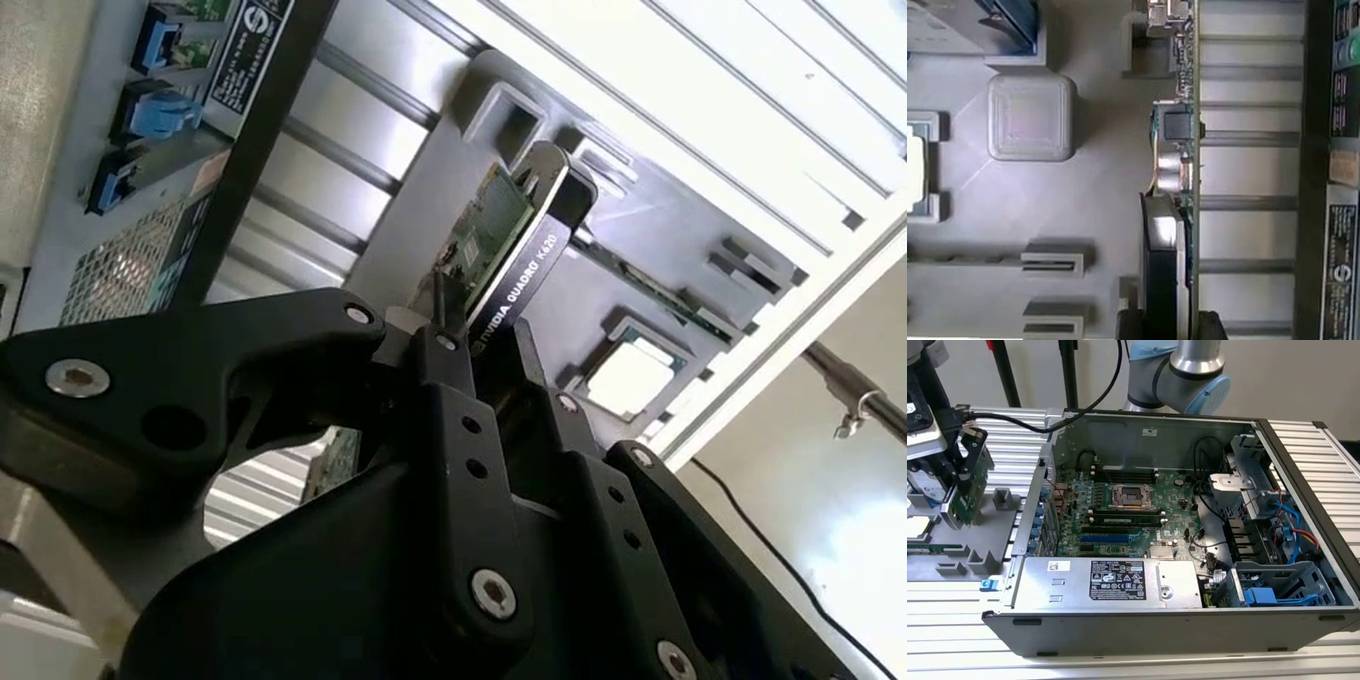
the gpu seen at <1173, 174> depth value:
167 millimeters
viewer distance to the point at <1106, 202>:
316 millimeters
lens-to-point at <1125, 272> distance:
321 millimeters
